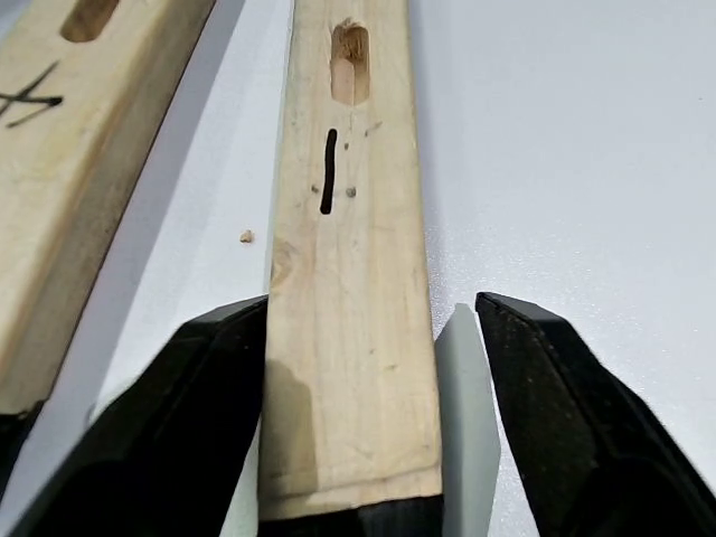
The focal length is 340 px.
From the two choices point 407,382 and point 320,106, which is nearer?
point 407,382

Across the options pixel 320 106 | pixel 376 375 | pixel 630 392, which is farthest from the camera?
pixel 320 106

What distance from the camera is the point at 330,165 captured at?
10.1 cm

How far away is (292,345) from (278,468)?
0.025 meters

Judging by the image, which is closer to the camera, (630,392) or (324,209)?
(630,392)

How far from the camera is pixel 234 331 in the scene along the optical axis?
77mm

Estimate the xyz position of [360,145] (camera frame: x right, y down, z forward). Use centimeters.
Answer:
(-0.3, -4.4, 10.6)

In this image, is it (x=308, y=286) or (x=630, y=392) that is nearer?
(x=630, y=392)

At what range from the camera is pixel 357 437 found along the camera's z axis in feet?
0.245

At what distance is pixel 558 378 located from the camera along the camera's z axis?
2.37 inches

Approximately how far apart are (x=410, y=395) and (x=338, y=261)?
38 mm

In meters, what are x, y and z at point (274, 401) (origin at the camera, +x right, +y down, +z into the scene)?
(-0.021, 0.025, 0.074)

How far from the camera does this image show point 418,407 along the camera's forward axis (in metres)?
0.077

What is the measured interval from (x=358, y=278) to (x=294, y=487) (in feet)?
0.161

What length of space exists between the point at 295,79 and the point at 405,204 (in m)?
0.059

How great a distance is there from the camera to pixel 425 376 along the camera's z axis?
0.264 ft

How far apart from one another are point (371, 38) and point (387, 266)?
0.283ft

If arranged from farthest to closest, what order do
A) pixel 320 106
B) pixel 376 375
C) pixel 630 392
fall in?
pixel 320 106 → pixel 376 375 → pixel 630 392

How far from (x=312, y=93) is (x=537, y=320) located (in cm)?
9.7

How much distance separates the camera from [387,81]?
11.5 cm

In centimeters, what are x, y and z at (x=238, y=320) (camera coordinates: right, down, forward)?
(-3.1, 0.8, 8.0)

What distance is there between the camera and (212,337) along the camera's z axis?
0.071 m

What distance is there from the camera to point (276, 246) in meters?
0.092
